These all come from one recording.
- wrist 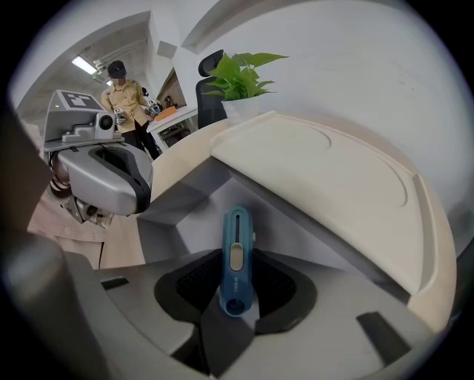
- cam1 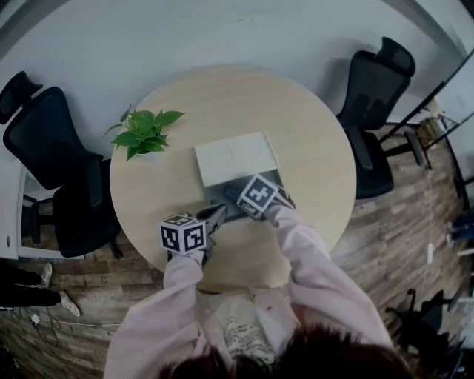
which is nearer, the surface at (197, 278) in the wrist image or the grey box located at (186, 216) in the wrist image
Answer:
surface at (197, 278) in the wrist image
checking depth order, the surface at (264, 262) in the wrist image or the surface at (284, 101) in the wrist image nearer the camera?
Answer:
surface at (264, 262) in the wrist image
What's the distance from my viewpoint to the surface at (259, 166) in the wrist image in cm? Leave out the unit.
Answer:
10.0
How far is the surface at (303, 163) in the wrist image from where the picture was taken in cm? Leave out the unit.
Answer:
9.4
